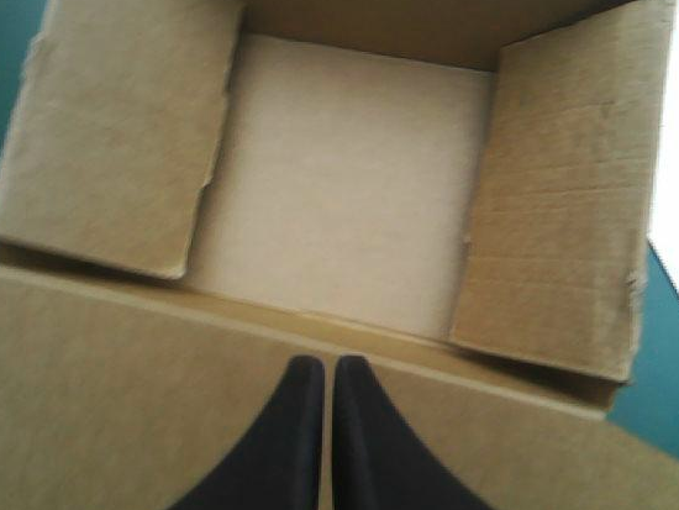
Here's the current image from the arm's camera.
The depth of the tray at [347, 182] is 38 centimeters.
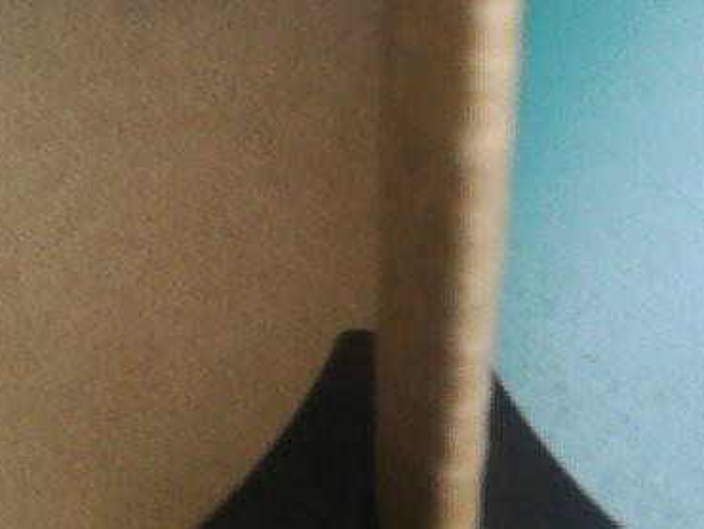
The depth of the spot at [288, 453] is 9 centimeters.
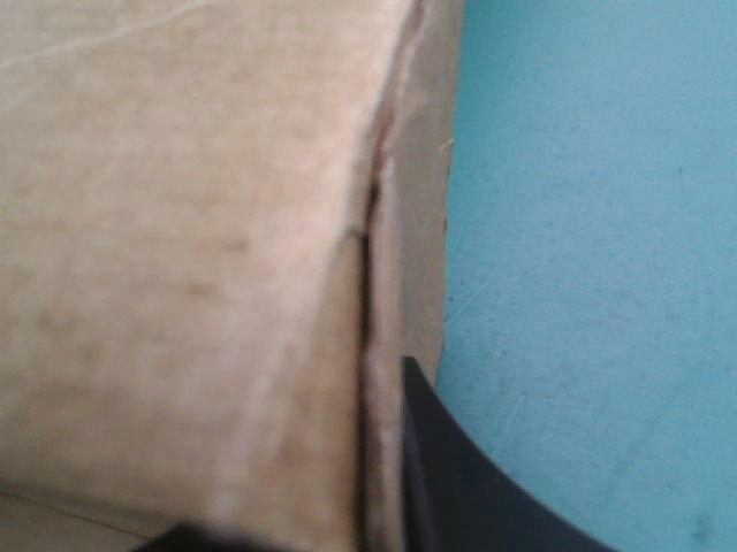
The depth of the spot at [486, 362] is 23 centimeters.
